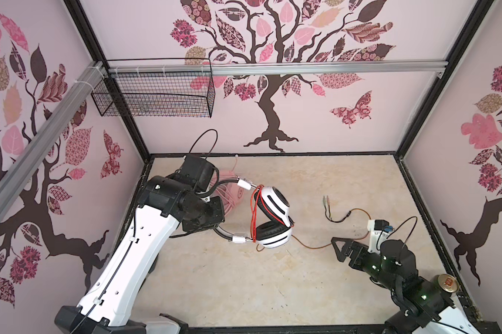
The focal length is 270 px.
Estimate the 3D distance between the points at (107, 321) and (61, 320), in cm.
6.6
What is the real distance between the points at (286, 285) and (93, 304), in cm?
59.9
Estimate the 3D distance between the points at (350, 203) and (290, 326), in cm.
51.3
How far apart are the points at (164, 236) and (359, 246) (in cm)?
48.5
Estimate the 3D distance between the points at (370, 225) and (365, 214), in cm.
31.6
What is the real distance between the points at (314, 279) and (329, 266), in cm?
6.8
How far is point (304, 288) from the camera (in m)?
0.86
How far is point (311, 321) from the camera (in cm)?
80.1
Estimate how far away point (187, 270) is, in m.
0.90
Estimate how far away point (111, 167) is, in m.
1.00
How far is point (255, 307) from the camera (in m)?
0.82
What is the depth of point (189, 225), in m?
0.63
